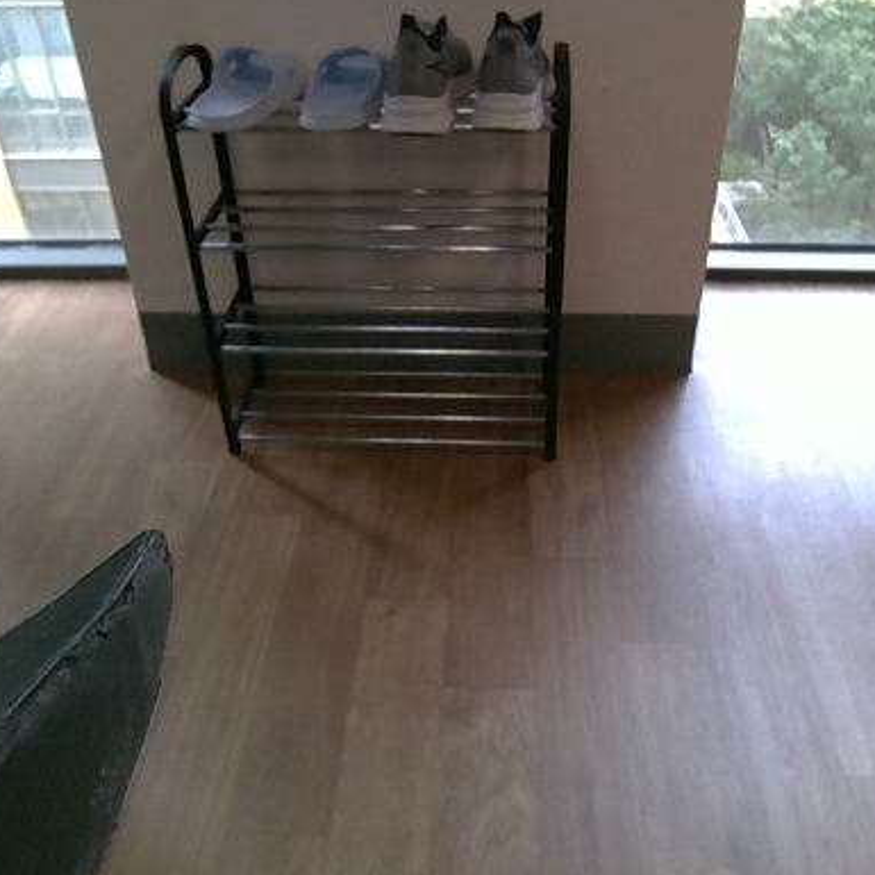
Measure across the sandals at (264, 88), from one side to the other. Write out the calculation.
Actual size ≈ 12.3 cm
Opposite edges: (210, 88), (303, 88)
Size in pixels = 303 - 210 = 93 px
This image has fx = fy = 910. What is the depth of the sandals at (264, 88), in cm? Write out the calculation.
Distance from the camera = focal length × actual size / size in pixels = 910 × 12.3 / 93 = 120.4 cm
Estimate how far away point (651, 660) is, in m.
1.024
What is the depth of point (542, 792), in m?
0.898
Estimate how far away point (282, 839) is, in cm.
85.3
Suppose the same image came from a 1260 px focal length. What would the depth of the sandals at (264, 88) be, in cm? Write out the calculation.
Distance from the camera = focal length × actual size / size in pixels = 1260 × 12.3 / 93 = 166.6 cm
